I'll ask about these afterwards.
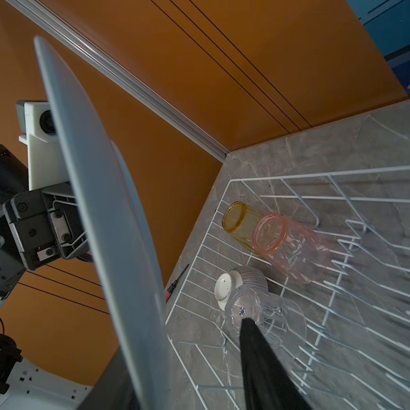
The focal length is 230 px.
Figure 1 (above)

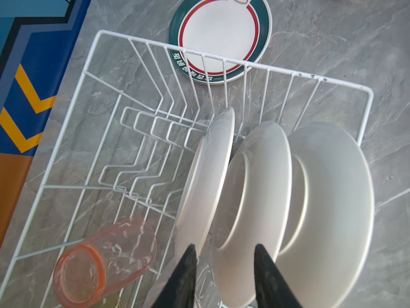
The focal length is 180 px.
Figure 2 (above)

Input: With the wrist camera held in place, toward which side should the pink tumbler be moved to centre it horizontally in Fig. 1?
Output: left
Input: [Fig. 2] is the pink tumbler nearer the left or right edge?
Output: left
